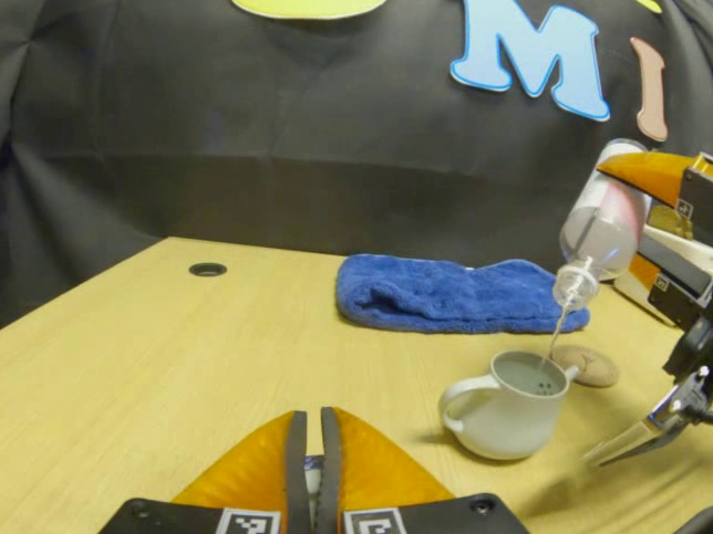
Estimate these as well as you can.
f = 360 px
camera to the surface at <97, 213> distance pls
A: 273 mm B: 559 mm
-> B
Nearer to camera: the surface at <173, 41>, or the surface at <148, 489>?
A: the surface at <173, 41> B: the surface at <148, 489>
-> B
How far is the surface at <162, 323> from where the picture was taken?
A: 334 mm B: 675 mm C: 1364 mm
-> A
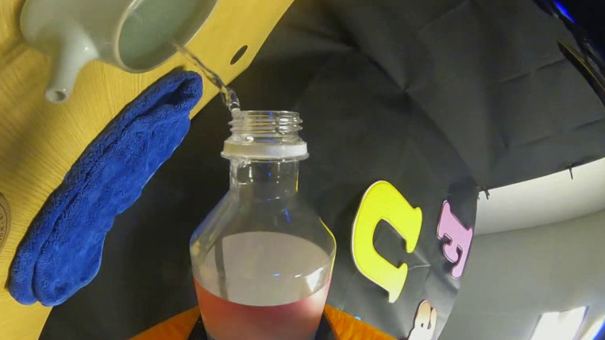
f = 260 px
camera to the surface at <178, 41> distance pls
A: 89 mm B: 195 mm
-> A
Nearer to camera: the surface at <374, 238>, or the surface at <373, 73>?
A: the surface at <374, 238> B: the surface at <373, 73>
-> A
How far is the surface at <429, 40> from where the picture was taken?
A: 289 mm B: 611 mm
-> B
